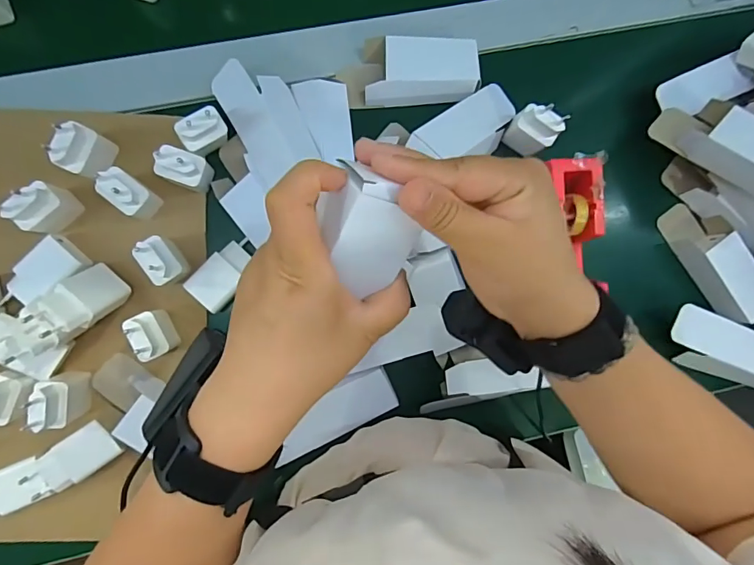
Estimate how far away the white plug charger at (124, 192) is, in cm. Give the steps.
Endpoints: (98, 173), (154, 215)
Real span ≈ 6.2 cm
Span in the image = √((154 − 98)² + (215 − 173)²) = 70 px
Focal length ≈ 460 px
Distance from the camera = focal length × real span / span in the image = 460 × 6.2 / 70 = 40.7 cm
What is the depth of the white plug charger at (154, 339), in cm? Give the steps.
Endpoints: (129, 345), (173, 323)
Real span ≈ 4.3 cm
Span in the image = √((173 − 129)² + (345 − 323)²) = 49 px
Distance from the camera = focal length × real span / span in the image = 460 × 4.3 / 49 = 40.4 cm
